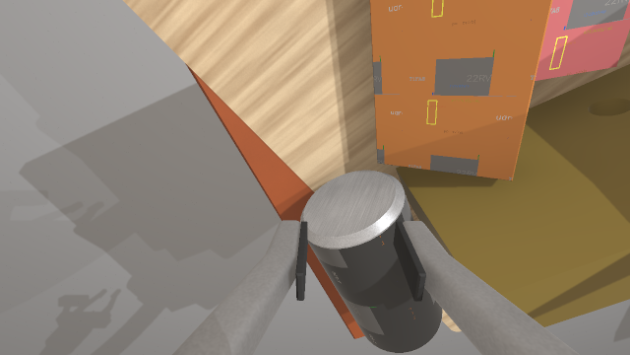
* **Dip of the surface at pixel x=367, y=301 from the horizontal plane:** 22°
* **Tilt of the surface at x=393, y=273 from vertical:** 75°
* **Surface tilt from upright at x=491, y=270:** 0°
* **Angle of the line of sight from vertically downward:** 31°
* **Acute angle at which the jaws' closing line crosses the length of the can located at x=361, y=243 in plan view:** 67°
